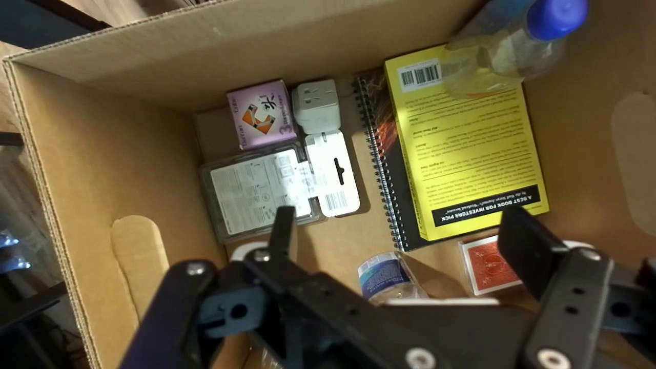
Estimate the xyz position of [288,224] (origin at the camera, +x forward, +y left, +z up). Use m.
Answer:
(0.139, 0.015, -0.014)

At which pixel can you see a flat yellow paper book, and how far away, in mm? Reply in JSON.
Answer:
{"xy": [460, 144], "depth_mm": 414}

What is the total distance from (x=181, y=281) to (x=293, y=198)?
33.3 centimetres

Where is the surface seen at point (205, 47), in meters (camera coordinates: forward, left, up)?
(0.260, 0.087, 0.095)

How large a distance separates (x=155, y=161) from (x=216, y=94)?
0.314 ft

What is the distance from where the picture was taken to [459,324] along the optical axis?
9.1cm

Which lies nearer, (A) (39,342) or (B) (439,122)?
(B) (439,122)

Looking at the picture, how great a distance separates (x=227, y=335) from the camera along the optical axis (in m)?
0.12

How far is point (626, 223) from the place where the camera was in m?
0.30

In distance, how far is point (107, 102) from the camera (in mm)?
287

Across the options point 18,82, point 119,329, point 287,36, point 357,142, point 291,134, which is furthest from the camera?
point 357,142

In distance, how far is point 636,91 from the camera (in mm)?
257

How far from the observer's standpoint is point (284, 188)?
0.43 m

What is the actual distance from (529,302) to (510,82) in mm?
254

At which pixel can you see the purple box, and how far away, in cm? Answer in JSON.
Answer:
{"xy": [262, 116], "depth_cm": 39.2}

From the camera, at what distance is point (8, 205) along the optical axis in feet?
4.28

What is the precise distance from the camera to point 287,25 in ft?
0.85

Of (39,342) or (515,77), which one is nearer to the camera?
(515,77)

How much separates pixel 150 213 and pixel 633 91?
0.37 m
